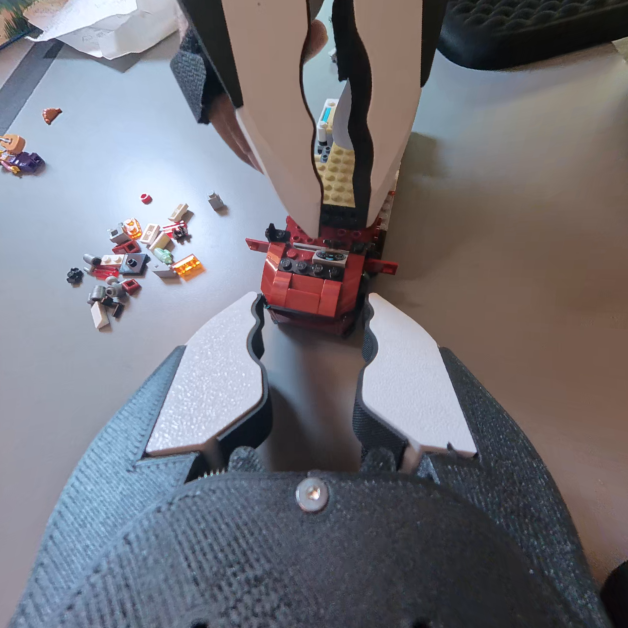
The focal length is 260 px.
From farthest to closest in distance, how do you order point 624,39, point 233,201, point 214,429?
point 624,39 > point 233,201 > point 214,429

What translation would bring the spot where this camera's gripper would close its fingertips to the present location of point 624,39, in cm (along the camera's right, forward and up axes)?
(26.1, 7.7, 22.2)

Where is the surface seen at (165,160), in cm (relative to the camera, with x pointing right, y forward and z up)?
(-12.7, 22.5, 13.1)

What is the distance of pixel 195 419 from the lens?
0.221 feet

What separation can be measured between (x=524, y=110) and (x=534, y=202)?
92mm

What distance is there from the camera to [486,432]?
0.065 metres

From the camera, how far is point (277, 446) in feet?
0.441

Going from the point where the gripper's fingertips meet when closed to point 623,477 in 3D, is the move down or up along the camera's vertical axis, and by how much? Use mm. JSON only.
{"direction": "down", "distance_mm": 80}

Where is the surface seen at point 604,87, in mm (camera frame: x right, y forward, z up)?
(223, 202, 174)

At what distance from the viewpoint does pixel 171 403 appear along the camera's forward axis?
7.1cm

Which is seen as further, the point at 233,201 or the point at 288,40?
the point at 233,201

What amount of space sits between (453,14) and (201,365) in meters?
0.349

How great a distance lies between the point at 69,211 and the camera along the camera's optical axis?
0.214 meters

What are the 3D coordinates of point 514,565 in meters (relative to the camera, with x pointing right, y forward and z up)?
(0.032, 0.042, -0.040)

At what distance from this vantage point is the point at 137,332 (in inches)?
6.57

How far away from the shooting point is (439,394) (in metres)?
0.075

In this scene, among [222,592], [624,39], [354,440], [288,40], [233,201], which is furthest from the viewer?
[624,39]

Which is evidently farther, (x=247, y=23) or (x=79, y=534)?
(x=247, y=23)

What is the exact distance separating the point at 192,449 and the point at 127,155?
0.916 feet

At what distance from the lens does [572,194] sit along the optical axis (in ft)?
0.561

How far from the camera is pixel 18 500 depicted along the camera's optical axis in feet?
0.448

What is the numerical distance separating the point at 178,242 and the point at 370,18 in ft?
0.533

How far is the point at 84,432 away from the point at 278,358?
0.377 ft

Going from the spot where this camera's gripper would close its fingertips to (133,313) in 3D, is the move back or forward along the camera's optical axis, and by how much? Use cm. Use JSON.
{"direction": "forward", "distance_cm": 2.8}

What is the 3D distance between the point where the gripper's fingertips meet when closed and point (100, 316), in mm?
138

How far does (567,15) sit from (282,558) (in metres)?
0.383
